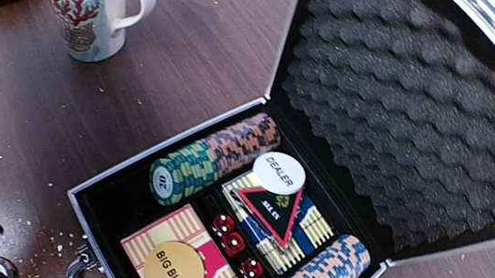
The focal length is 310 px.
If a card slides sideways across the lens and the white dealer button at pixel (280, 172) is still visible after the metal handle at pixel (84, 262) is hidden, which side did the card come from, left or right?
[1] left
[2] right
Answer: [1]
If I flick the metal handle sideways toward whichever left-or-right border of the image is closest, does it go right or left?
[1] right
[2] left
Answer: [2]
